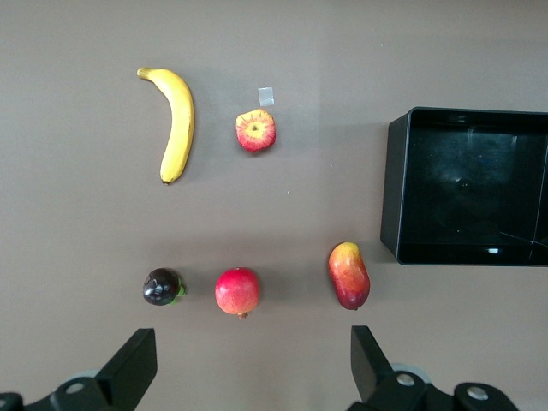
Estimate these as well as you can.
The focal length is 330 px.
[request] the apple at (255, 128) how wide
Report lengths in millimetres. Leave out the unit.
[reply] 60
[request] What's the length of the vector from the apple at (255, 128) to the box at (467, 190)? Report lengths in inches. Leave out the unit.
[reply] 15.9
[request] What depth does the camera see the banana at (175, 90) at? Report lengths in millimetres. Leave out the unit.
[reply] 528
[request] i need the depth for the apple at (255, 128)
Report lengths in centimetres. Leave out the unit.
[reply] 51.5
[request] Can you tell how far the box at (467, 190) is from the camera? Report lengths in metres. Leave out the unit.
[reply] 0.604
